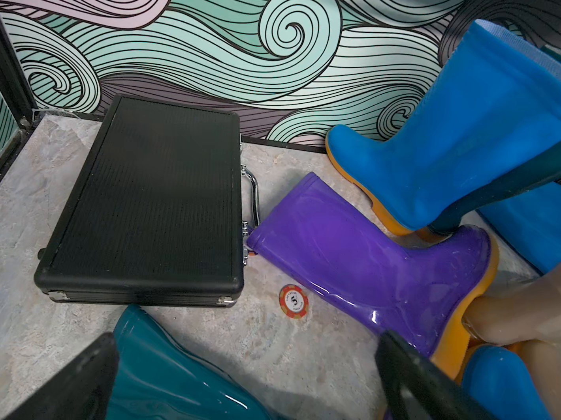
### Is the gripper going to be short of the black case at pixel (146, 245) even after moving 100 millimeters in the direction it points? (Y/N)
Y

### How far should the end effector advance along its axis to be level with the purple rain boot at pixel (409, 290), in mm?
Roughly 188 millimeters ahead of the tips.

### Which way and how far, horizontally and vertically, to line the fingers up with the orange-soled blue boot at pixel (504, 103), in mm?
Move 282 millimeters to the right and 35 millimeters up to align with the orange-soled blue boot at pixel (504, 103).

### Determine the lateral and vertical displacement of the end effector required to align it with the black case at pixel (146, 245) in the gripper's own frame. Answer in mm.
The alignment correction needed for the black case at pixel (146, 245) in the gripper frame is 110 millimeters to the left and 94 millimeters down.

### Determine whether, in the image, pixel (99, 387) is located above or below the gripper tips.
Pixel (99, 387) appears below the gripper tips in the image.

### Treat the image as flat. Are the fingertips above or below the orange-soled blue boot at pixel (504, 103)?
The fingertips appear below the orange-soled blue boot at pixel (504, 103) in the image.

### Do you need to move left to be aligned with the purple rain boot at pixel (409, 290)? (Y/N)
N

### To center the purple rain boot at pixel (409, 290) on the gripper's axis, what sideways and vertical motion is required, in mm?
The sideways and vertical offset from the gripper's axis to the purple rain boot at pixel (409, 290) is 209 millimeters to the right and 178 millimeters down.

